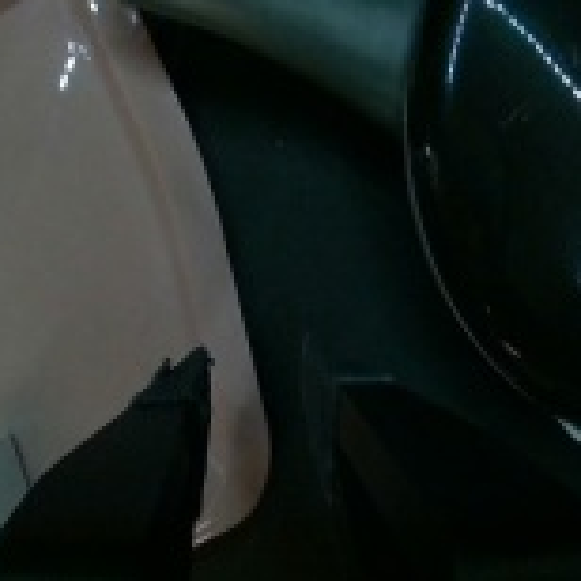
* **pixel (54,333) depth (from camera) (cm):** 20
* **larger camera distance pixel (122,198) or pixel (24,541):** pixel (122,198)
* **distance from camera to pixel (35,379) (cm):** 20
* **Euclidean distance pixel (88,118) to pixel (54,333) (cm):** 6
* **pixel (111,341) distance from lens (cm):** 19
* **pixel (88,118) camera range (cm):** 19
